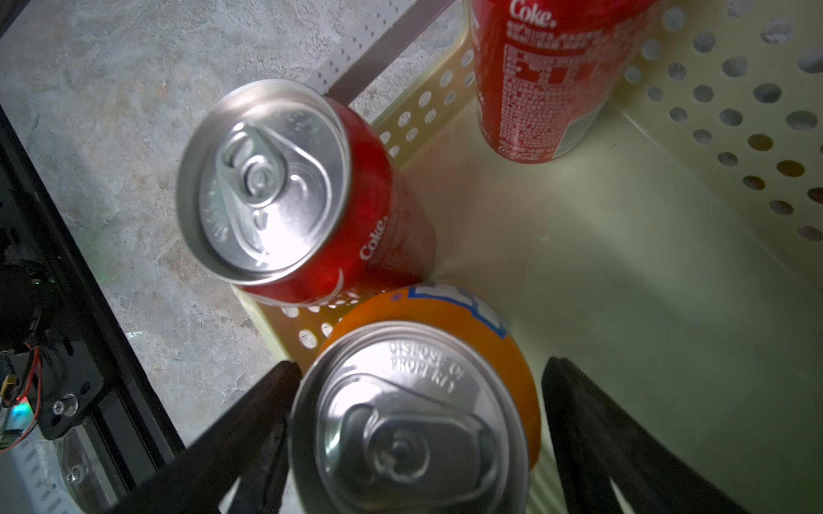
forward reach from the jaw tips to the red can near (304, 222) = 1.4 centimeters
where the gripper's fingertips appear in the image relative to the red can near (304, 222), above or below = below
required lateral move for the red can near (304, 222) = left
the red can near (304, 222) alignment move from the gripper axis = 3.6 centimeters to the left and 5.9 centimeters up
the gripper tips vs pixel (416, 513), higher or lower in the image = higher
